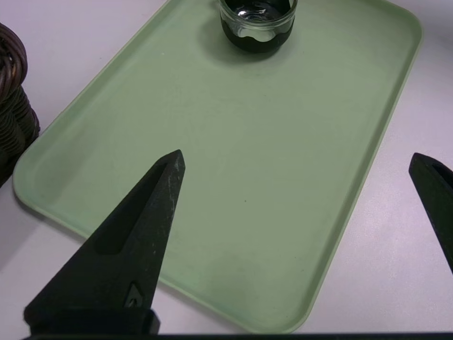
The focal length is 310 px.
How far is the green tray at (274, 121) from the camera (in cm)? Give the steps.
Physical size: about 27.1 cm
Edge pixels: (99, 74), (362, 184)
Size in pixels = sqrt((362 - 99)^2 + (184 - 74)^2) = 285 px
Depth = focal length * physical size / size in pixels = 310 * 27.1 / 285 = 29.5 cm
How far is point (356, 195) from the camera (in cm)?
27.3
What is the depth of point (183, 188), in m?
0.27
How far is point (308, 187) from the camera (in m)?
0.28
